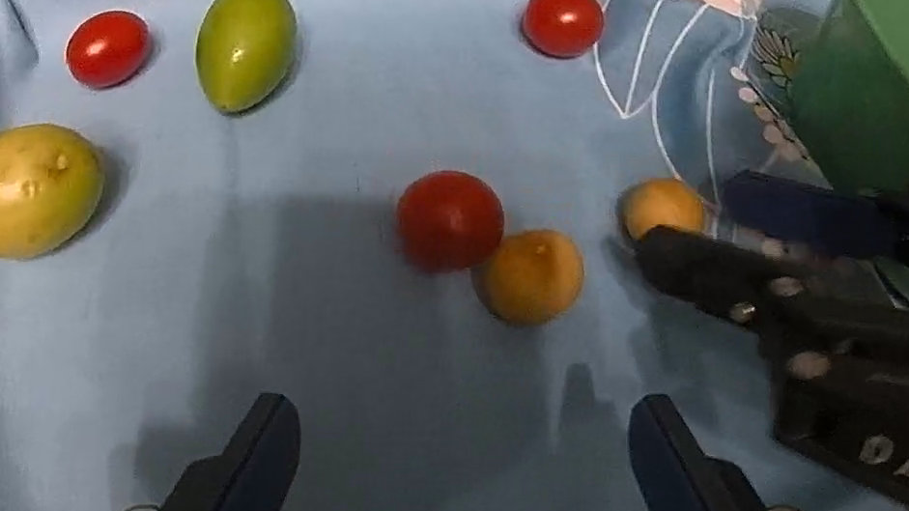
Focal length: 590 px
Teleop here, how wide is the red fruit seen at (447, 212) so I can set the jaws? Roughly 2.8 cm.
Depth reading at the red fruit seen at (447, 212)? That's 15.3 cm.
